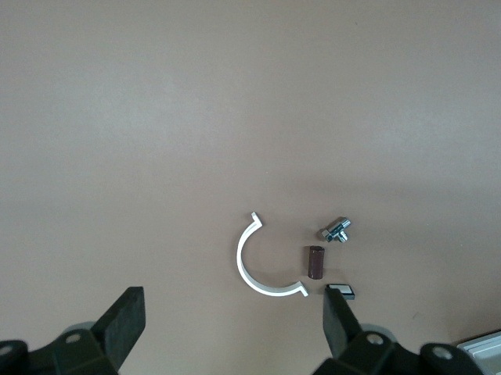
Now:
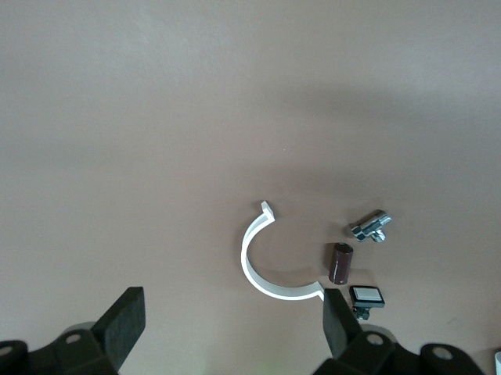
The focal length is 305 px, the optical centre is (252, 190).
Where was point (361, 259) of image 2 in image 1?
[332, 259]
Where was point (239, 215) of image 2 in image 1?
[234, 224]
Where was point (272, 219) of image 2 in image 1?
[260, 225]
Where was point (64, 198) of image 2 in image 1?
[99, 214]
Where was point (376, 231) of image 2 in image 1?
[340, 233]
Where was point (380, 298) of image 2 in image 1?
[352, 293]
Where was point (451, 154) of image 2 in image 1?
[387, 172]
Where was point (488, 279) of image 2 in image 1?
[436, 274]
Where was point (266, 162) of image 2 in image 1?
[254, 182]
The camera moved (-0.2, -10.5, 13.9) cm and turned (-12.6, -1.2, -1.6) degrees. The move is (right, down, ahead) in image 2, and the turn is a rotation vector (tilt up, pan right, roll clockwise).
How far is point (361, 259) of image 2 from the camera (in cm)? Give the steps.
Match in image 1: (332, 259)
Lens distortion: small
Corrected for the turn = (332, 259) rotated by (12.6, 1.2, 1.6) degrees = (336, 193)
Parallax in y = 193 - 259 = -66 px
Pixels from centre = 193 - 190 = 3 px
Depth = (focal length * move down - pixels from centre * move ahead) / parallax = (305 * (-10.5) - 3 * 13.9) / (-66) = (-3202.5 - 41.7) / (-66) = -3244.2 / (-66) = 49.2 cm
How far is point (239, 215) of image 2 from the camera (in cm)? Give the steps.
Match in image 1: (234, 224)
Lens distortion: small
Corrected for the turn = (234, 224) rotated by (12.6, 1.2, 1.6) degrees = (240, 156)
Parallax in y = 156 - 215 = -59 px
Pixels from centre = 156 - 190 = -34 px
Depth = (focal length * move down - pixels from centre * move ahead) / parallax = (305 * (-10.5) - (-34) * 13.9) / (-59) = (-3202.5 - (-472.6)) / (-59) = -2729.9 / (-59) = 46.3 cm
